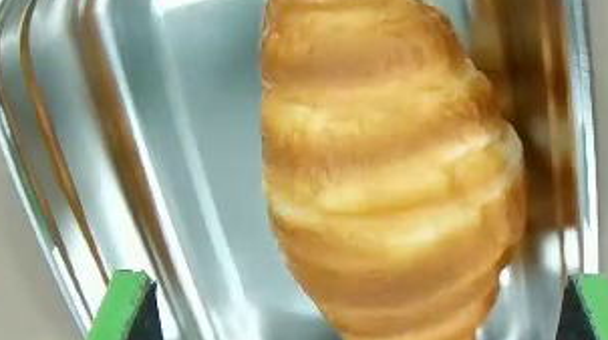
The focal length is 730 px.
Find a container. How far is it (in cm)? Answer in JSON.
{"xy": [123, 31], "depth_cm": 19.2}
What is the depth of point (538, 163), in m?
0.190
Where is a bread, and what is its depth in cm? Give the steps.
Pixel: (391, 151)
Edges: (264, 173), (519, 159)
Size in the image = √((519 - 264)² + (173 - 159)²) = 255 px
Physical size ≈ 6.2 cm
Depth = focal length · physical size / size in the image = 730 · 6.2 / 255 = 17.7 cm
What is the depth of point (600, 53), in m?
0.205
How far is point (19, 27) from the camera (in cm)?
14.5
